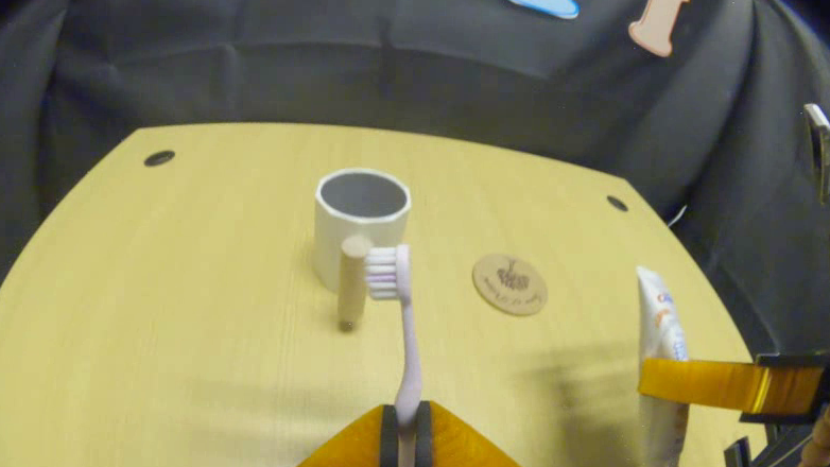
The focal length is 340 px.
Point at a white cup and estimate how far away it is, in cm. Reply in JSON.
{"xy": [360, 194], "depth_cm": 35.8}
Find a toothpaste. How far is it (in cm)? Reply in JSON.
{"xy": [662, 334], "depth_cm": 19.2}
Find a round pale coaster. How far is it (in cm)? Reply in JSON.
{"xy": [506, 279], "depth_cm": 41.3}
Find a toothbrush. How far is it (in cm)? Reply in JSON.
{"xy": [383, 281], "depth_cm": 14.4}
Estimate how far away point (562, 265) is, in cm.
46.1
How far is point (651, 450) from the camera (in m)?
0.178
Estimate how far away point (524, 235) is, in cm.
49.6
